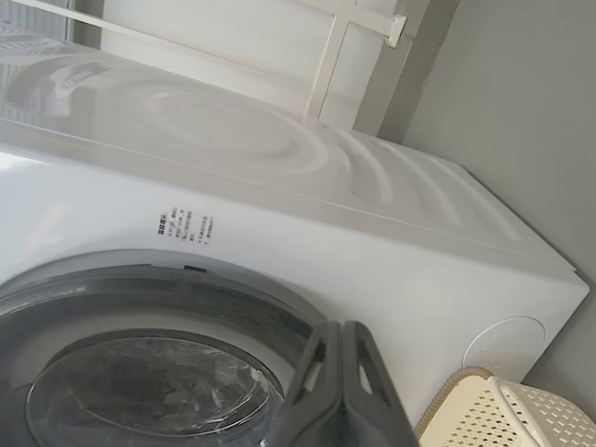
est. distance pixel <137, 378> to pixel <199, 203> (m): 0.272
est. distance pixel <578, 106> to pixel <418, 91> (m): 0.517
est. distance pixel <176, 175> to pixel <460, 68> (m): 0.722
depth of pixel <176, 175> (m): 0.403
distance camera to pixel <418, 91> (m): 1.068
pixel <578, 106> distance to camera (m): 0.582
